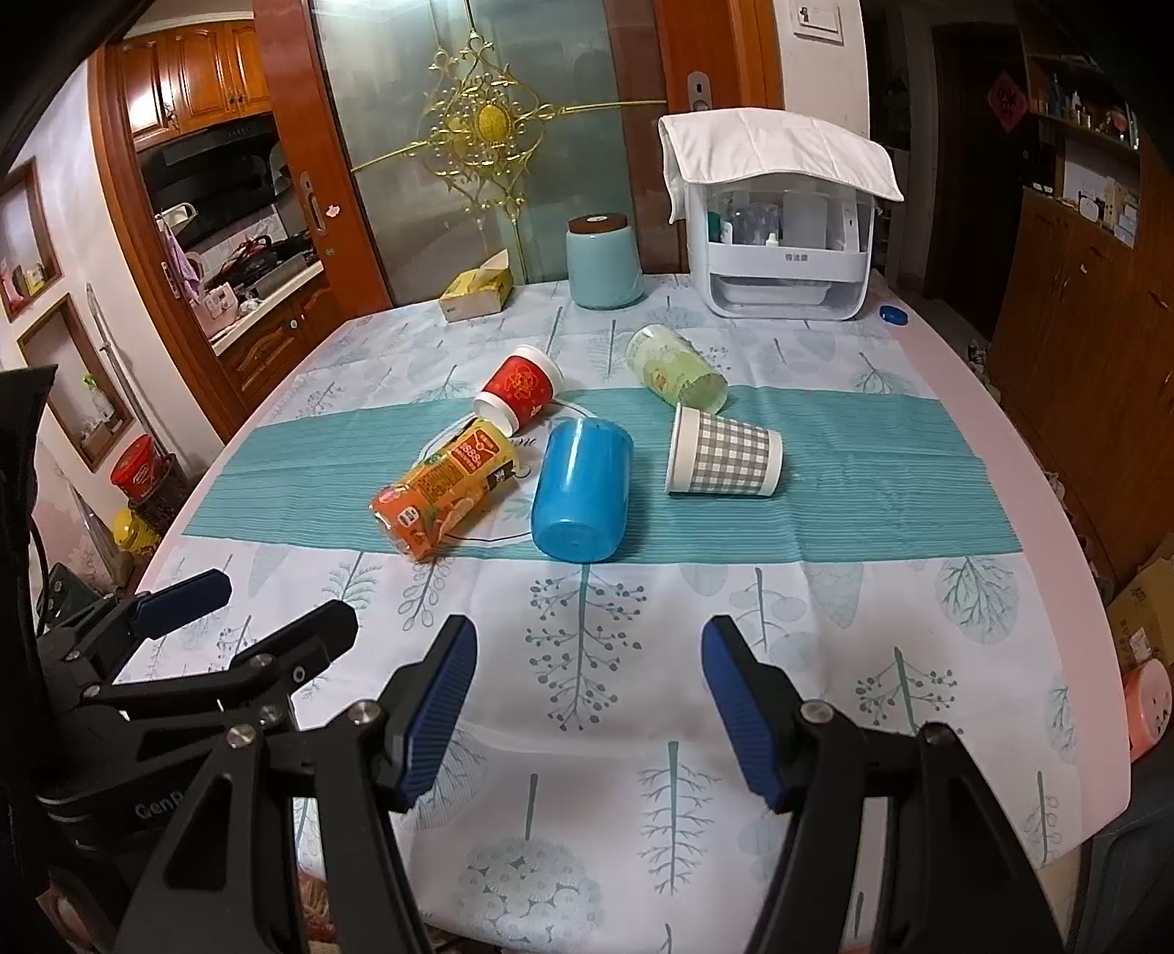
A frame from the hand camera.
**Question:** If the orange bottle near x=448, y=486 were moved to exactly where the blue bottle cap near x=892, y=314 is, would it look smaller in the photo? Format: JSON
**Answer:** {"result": "yes"}

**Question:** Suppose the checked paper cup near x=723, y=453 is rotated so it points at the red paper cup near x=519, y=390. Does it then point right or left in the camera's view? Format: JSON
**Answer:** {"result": "left"}

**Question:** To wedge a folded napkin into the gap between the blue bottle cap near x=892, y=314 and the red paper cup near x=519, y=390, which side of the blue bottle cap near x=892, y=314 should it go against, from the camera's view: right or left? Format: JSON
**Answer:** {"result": "left"}

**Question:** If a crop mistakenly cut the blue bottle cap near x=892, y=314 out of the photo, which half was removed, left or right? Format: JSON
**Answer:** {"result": "right"}

